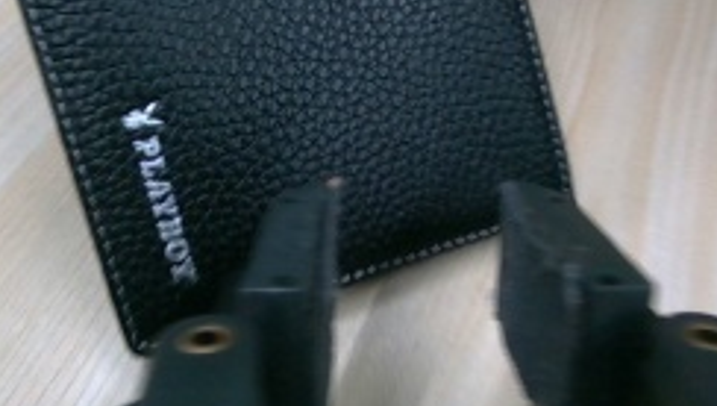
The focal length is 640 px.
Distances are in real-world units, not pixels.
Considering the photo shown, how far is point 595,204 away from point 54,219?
126 millimetres

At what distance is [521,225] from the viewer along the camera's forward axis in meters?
0.090

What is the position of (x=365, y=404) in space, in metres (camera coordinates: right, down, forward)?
(0.001, 0.040, 0.127)

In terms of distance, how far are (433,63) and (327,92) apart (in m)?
0.026

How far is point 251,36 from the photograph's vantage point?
5.24 inches

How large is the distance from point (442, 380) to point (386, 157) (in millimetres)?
48

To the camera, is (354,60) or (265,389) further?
(354,60)

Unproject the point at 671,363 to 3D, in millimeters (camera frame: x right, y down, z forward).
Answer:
(33, 17, 67)

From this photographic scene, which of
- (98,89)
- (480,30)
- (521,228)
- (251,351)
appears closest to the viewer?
(251,351)

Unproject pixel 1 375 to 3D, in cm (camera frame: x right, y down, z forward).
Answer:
(-7.1, 3.4, 12.8)

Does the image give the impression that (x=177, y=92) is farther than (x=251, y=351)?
Yes

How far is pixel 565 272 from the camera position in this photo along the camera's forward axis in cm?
7.5

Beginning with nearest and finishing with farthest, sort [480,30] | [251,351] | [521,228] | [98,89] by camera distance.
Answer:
[251,351], [521,228], [98,89], [480,30]

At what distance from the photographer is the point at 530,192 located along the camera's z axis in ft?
0.328

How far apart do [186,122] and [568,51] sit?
0.358 ft

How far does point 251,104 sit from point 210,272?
0.116 ft

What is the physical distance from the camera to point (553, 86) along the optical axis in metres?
0.171

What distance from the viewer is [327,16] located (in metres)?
0.138

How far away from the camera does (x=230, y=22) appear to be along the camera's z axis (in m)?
0.132

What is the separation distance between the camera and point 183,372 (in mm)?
65

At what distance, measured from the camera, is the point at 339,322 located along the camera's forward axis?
13.5 cm

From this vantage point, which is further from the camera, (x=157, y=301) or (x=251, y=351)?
(x=157, y=301)

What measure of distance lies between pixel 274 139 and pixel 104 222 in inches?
1.48
